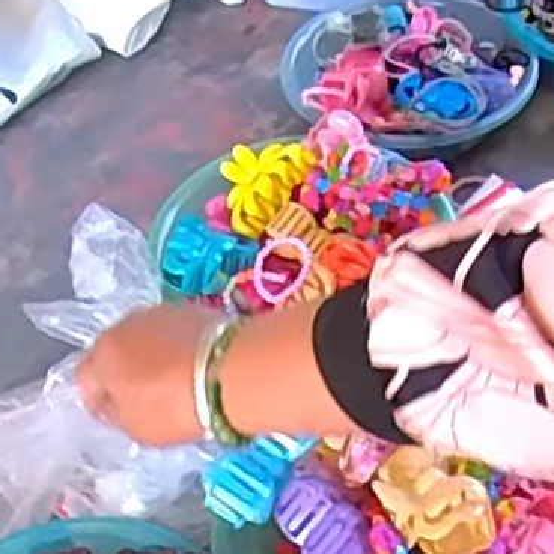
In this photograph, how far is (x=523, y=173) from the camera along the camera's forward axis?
88.2cm

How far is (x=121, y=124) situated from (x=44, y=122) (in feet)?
0.263

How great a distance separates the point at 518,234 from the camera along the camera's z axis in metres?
0.365

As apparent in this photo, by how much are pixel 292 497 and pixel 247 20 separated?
2.187 ft

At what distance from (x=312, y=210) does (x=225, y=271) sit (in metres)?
0.086

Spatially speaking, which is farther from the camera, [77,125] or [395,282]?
[77,125]

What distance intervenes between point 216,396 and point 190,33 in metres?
0.704

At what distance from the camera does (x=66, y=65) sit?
97.8cm

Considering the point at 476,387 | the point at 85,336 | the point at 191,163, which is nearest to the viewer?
the point at 476,387

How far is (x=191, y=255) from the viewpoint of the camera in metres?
0.706

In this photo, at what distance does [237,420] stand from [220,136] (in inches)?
20.80

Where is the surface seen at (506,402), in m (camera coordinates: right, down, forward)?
(0.087, 0.048, 0.358)

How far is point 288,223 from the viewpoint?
0.748 meters

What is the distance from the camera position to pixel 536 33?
88.1cm

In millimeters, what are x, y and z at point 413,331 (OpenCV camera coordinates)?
(54, 22, 377)

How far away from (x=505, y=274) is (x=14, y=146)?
2.357 feet

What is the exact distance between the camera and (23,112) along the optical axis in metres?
0.994

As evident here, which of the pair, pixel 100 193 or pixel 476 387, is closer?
pixel 476 387

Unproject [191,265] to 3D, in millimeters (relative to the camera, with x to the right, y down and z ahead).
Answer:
(-61, -9, 700)

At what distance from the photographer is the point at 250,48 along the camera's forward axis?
1034 mm

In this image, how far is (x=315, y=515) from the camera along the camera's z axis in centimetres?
55.9

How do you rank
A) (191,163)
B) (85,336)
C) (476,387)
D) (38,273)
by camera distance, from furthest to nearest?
(191,163) > (38,273) > (85,336) > (476,387)
